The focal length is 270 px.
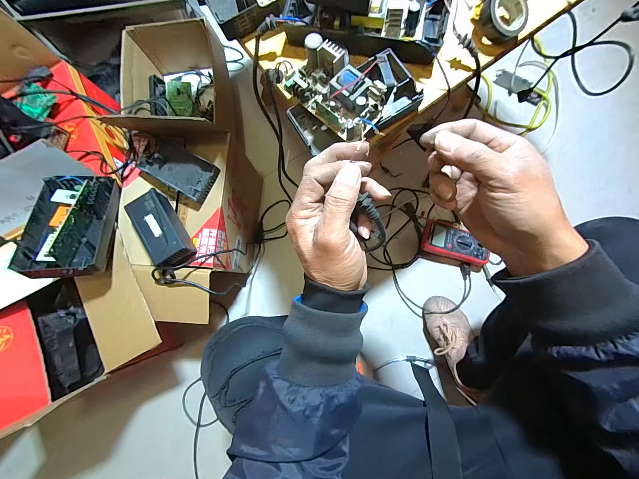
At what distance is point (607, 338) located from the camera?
216 millimetres

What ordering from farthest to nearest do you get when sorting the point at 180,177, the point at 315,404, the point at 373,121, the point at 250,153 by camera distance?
the point at 250,153 > the point at 180,177 > the point at 373,121 > the point at 315,404

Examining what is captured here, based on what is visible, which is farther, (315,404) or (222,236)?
(222,236)

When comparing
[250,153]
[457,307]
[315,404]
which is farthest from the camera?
[250,153]

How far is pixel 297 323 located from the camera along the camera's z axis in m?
0.249

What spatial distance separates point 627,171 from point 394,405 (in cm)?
102.0

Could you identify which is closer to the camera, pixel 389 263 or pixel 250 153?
pixel 389 263

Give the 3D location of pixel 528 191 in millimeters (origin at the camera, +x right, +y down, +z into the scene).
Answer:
(160, -37, 208)

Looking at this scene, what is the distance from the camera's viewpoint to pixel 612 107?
80.2cm

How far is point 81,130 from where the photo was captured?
655 mm

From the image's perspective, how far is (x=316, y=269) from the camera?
0.232 meters

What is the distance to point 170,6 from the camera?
2.591 feet

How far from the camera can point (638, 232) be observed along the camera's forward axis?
1.140ft

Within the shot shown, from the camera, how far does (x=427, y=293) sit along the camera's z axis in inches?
31.62

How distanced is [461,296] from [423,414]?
51.9cm

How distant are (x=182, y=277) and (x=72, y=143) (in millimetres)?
455

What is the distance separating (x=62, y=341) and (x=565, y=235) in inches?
35.56

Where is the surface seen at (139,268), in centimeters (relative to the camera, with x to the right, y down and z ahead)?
(-38.6, 6.1, 58.0)

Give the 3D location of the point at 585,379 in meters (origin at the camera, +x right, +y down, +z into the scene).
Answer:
(0.224, 0.118, 0.228)

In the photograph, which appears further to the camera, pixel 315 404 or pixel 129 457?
pixel 129 457

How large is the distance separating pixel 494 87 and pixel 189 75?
39.40 inches

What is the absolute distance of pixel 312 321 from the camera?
0.243m

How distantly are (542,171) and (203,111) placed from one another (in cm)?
89.2
